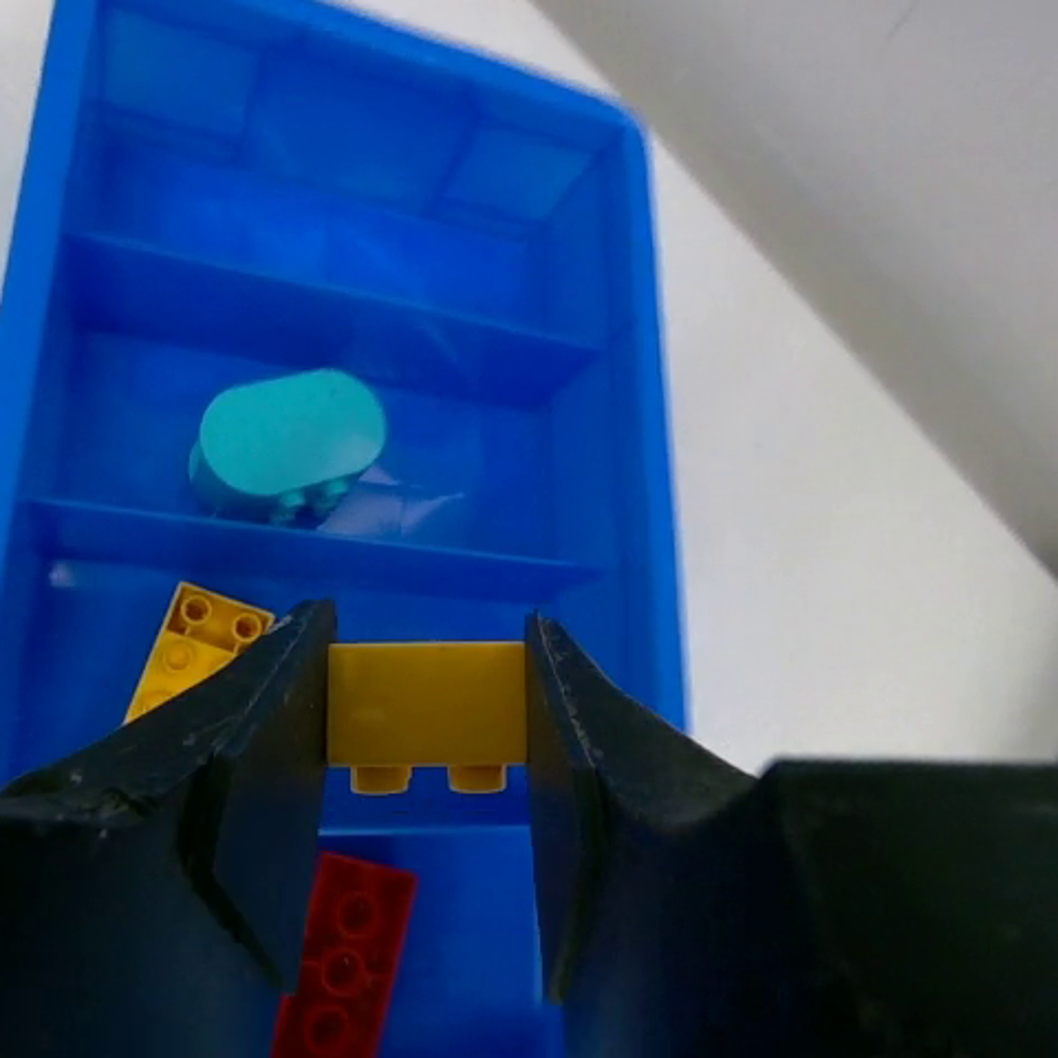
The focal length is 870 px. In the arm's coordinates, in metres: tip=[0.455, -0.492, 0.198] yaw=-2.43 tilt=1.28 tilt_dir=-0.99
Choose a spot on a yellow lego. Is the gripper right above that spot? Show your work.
Yellow lego: at (411, 704)
Where the gripper would land: (254, 747)
Error right in the image: about -0.006 m, ignoring height (the point only appears right of the landing spot because of the viewpoint)
Error up in the image: about -0.015 m, ignoring height (the point only appears above the landing spot because of the viewpoint)
Image right, in the arm's axes = (cos(yaw), sin(yaw)) = (cos(-2.43), sin(-2.43)) = (-0.757, -0.653)
Image up, in the arm's axes = (-sin(yaw), cos(yaw)) = (0.653, -0.757)
Move = error right * image right + error up * image up = -0.006 * (-0.757, -0.653) + (-0.015) * (0.653, -0.757) = (-0.005, 0.015) m
New position = tip + move = (0.455, -0.492) + (-0.005, 0.015) = (0.450, -0.477) m
Length of the move = sqrt((-0.005)^2 + 0.015^2) = 0.016 m
Lined up (within 0.02 m)? 0.016 < 0.02, so yes
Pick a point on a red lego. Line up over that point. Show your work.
Red lego: at (362, 902)
Where the gripper would land: (254, 747)
Error right in the image: about 0.033 m
Error up in the image: about -0.047 m
Image right, in the arm's axes = (cos(yaw), sin(yaw)) = (cos(-2.43), sin(-2.43)) = (-0.757, -0.653)
Image up, in the arm's axes = (-sin(yaw), cos(yaw)) = (0.653, -0.757)
Move = error right * image right + error up * image up = 0.033 * (-0.757, -0.653) + (-0.047) * (0.653, -0.757) = (-0.056, 0.014) m
New position = tip + move = (0.455, -0.492) + (-0.056, 0.014) = (0.399, -0.478) m
Length of the move = sqrt((-0.056)^2 + 0.014^2) = 0.058 m
Lined up to begin with (within 0.02 m)? 0.058 >= 0.02, so no
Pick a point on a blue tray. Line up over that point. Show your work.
Blue tray: at (274, 186)
Where the gripper would land: (254, 747)
Error right in the image: about -0.017 m, ignoring height (the point only appears right of the landing spot because of the viewpoint)
Error up in the image: about 0.215 m
Image right, in the arm's axes = (cos(yaw), sin(yaw)) = (cos(-2.43), sin(-2.43)) = (-0.757, -0.653)
Image up, in the arm's axes = (-sin(yaw), cos(yaw)) = (0.653, -0.757)
Move = error right * image right + error up * image up = -0.017 * (-0.757, -0.653) + 0.215 * (0.653, -0.757) = (0.153, -0.152) m
New position = tip + move = (0.455, -0.492) + (0.153, -0.152) = (0.608, -0.644) m
Length of the move = sqrt(0.153^2 + (-0.152)^2) = 0.216 m
Lined up to begin with (within 0.02 m)? 0.216 >= 0.02, so no
